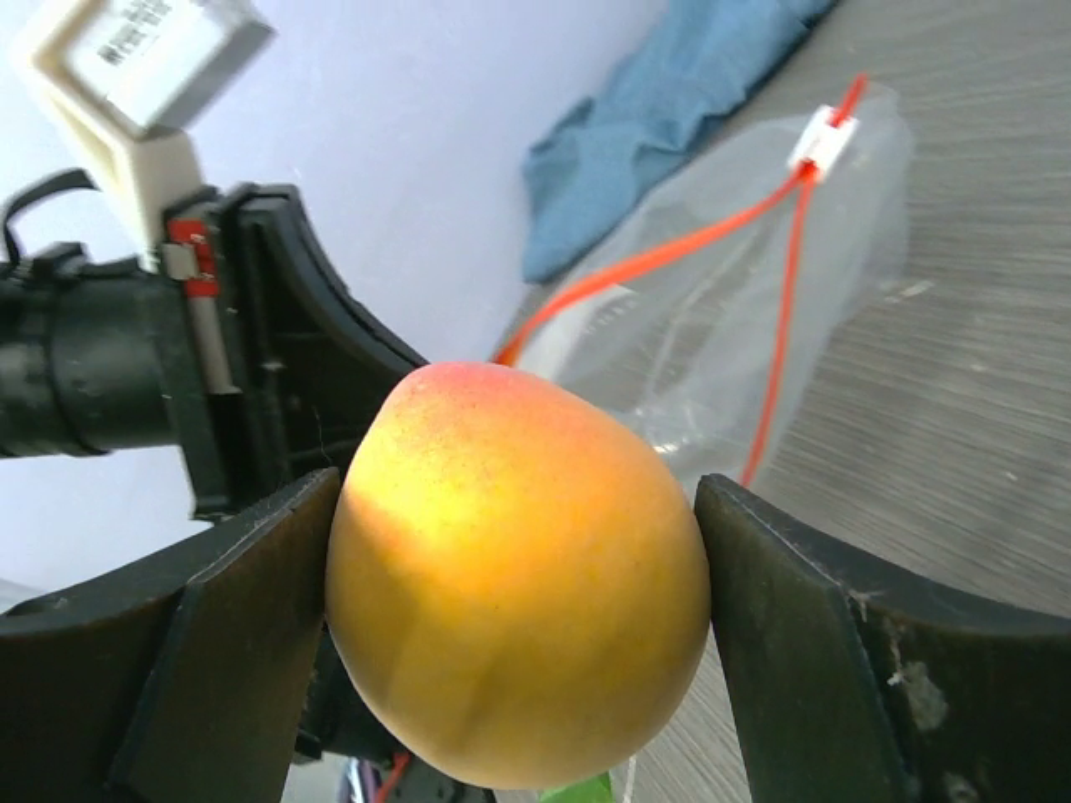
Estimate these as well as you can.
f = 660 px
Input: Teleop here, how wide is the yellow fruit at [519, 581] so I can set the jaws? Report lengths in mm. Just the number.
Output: 72
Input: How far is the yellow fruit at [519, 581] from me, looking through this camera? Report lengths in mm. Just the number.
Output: 105
